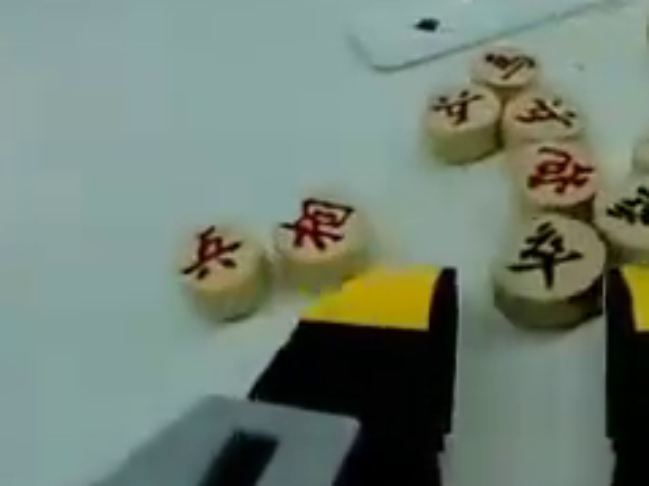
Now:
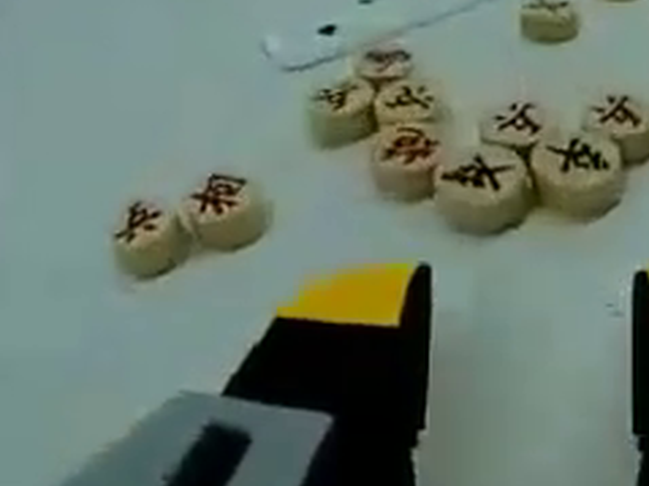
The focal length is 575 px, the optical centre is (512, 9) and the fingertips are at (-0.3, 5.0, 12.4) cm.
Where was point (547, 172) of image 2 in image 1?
out of view
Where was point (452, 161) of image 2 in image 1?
[611, 192]
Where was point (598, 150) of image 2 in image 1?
out of view
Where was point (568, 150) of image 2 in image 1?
out of view
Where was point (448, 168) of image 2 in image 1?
[609, 202]
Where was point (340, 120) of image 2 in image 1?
[464, 136]
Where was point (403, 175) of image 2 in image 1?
[554, 207]
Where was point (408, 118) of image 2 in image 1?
[548, 136]
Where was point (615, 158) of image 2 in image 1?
out of view
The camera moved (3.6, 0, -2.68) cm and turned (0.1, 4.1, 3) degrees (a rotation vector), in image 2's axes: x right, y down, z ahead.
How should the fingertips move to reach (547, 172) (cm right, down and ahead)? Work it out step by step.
Same point in image 1: out of view, so can't triangulate
Estimated depth ~ 16.1 cm
Right of the camera = (x - centre x) * depth / focal length = (547 - 512) * 16.1 / 575 = 1.0 cm
Down from the camera = (y - centre y) * depth / focal length = (172 - 9) * 16.1 / 575 = 4.6 cm
Offset = (right, down, depth) - fingertips = (1.0, 4.6, 16.1) - (-0.3, 5.0, 12.4) = (1.3, -0.4, 3.7) cm
Would the fingertips close on that exact spot? no
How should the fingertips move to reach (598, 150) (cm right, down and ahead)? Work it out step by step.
Same point in image 1: out of view, so can't triangulate
Estimated depth ~ 16.8 cm
Right of the camera = (x - centre x) * depth / focal length = (598 - 512) * 16.8 / 575 = 2.5 cm
Down from the camera = (y - centre y) * depth / focal length = (150 - 9) * 16.8 / 575 = 4.1 cm
Offset = (right, down, depth) - fingertips = (2.5, 4.1, 16.8) - (-0.3, 5.0, 12.4) = (2.8, -0.9, 4.4) cm
Would the fingertips close on that exact spot? no
